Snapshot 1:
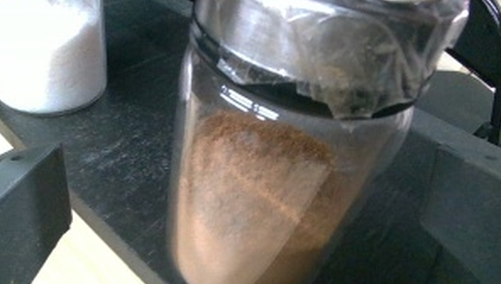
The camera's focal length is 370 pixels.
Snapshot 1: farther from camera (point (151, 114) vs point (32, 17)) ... point (151, 114)
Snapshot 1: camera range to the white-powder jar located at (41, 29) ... 144 millimeters
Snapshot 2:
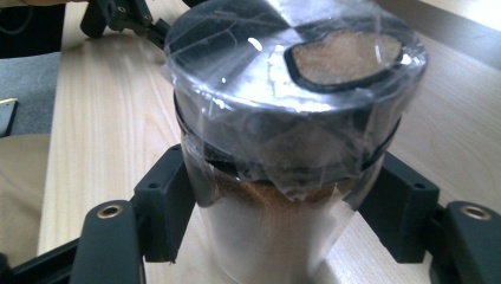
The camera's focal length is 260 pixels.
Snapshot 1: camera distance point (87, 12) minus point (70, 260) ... -97 millimeters
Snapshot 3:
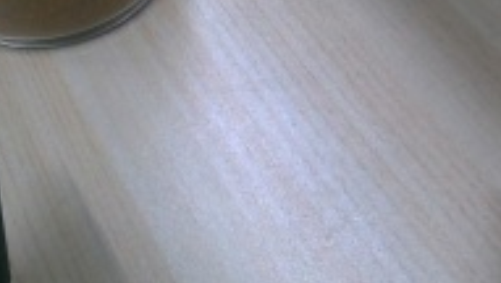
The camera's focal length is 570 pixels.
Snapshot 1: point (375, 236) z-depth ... 155 millimeters
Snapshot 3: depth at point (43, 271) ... 135 millimeters
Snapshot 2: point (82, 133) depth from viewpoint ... 187 millimeters
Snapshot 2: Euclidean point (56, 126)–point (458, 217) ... 241 millimeters
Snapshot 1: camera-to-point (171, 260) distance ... 123 millimeters
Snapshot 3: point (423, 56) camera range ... 166 millimeters
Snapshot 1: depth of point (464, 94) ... 1133 millimeters
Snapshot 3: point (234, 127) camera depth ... 154 millimeters
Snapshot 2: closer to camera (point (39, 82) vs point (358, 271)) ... point (358, 271)
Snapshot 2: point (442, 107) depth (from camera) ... 177 millimeters
